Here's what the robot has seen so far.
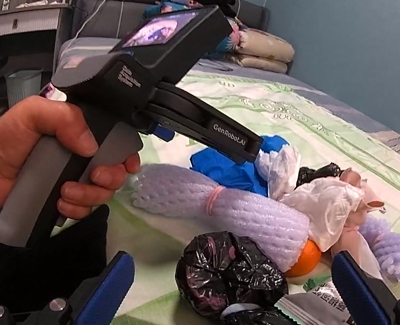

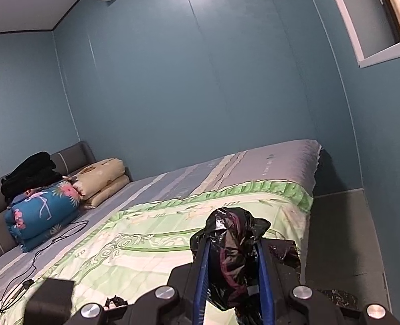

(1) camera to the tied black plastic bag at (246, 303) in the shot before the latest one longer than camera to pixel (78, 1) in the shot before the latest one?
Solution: Nope
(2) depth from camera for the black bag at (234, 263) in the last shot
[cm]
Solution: The camera is 11.3 cm from the black bag at (234, 263) in the last shot.
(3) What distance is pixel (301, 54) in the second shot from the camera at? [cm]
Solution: Estimated at 143.9 cm.
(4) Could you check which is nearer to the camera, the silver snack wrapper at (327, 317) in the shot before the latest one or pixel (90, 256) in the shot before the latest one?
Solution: The nearer one is the silver snack wrapper at (327, 317) in the shot before the latest one.
